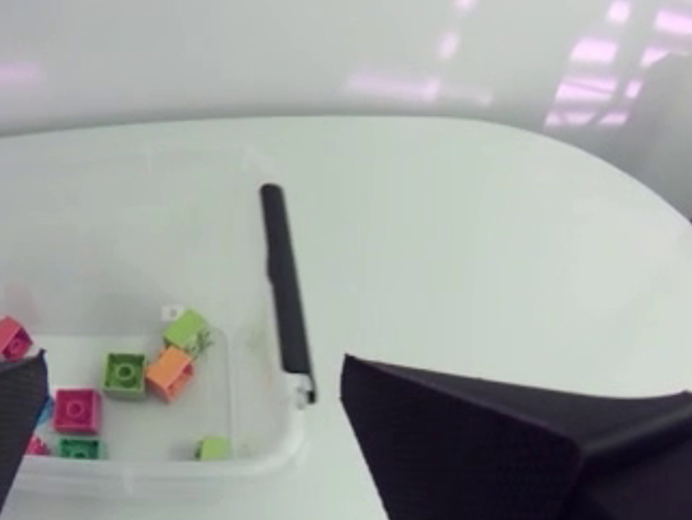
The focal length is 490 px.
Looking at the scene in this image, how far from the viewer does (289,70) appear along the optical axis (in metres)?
0.544

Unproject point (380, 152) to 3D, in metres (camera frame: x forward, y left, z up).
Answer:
(0.566, -0.043, 0.124)

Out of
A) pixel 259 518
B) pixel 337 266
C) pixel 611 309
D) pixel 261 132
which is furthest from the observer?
pixel 261 132

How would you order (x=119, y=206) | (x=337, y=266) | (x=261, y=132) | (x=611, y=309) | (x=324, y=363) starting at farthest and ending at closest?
(x=261, y=132) > (x=611, y=309) > (x=337, y=266) > (x=324, y=363) > (x=119, y=206)

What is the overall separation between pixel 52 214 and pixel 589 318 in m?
0.498

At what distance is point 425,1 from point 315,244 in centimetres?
31.1

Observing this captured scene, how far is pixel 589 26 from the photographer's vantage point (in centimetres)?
57.4

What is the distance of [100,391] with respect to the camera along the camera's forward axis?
33.6 centimetres

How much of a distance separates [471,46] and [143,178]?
47.7 centimetres

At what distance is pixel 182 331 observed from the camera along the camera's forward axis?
34.7 centimetres

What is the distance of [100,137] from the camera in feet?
1.679

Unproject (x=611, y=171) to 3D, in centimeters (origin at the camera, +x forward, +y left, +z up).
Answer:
(64.2, -40.2, 12.0)

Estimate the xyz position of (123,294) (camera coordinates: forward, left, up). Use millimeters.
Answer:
(323, 157, -26)

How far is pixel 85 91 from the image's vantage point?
0.490 m

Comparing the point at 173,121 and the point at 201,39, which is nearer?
the point at 201,39

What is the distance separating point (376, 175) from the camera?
0.539m

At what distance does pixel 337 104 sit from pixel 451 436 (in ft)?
1.882

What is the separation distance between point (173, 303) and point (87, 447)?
0.128 m

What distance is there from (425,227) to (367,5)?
9.88 inches

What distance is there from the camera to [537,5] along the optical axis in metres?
0.537

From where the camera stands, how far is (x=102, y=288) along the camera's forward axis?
1.027 feet

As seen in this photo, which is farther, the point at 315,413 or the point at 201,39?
the point at 201,39

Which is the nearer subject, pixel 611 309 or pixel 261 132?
pixel 611 309
